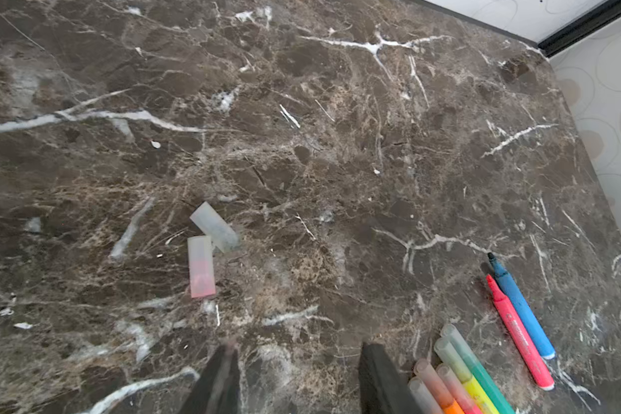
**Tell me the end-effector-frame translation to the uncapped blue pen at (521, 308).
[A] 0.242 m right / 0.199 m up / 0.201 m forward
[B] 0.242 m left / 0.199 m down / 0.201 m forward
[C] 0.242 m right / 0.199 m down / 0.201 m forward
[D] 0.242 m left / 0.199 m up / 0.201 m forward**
[C] 0.242 m right / 0.199 m down / 0.201 m forward

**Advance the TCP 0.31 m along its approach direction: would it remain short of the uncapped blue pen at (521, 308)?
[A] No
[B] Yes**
[A] No

